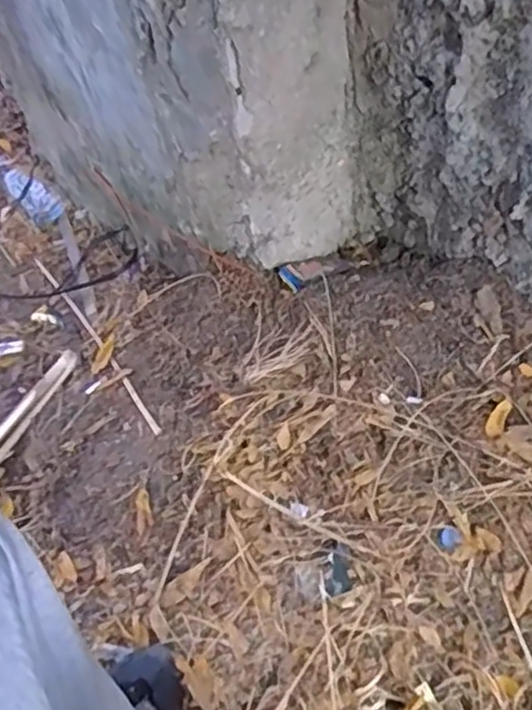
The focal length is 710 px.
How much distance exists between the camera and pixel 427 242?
1.06m

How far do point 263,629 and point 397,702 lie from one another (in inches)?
6.44

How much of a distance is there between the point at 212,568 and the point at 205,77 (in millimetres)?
599

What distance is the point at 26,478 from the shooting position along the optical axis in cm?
99.2

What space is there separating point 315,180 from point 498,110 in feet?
0.94

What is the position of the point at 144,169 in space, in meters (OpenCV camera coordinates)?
(-0.183, -0.283, 1.079)

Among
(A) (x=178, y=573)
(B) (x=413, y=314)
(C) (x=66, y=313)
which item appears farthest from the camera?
(C) (x=66, y=313)

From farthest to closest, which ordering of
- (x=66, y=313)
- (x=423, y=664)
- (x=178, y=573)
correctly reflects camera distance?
(x=66, y=313), (x=178, y=573), (x=423, y=664)

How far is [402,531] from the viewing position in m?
0.83

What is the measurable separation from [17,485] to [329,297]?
0.50 metres

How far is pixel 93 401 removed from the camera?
103.9cm

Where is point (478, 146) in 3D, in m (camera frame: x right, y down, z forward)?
(0.278, -0.273, 0.900)

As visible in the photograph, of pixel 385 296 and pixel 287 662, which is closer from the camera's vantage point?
pixel 287 662

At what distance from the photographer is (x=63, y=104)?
1217mm

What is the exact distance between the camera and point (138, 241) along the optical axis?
3.993ft

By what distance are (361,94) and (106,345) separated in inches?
20.87

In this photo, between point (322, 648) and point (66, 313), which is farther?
point (66, 313)

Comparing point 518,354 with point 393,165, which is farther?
point 393,165

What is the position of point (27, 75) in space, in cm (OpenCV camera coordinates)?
(-41.9, -49.6, 126.7)

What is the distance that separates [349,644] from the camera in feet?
2.55

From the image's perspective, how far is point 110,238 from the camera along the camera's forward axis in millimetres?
1278

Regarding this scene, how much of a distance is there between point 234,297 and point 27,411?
0.34 metres

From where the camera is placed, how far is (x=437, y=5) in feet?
2.73
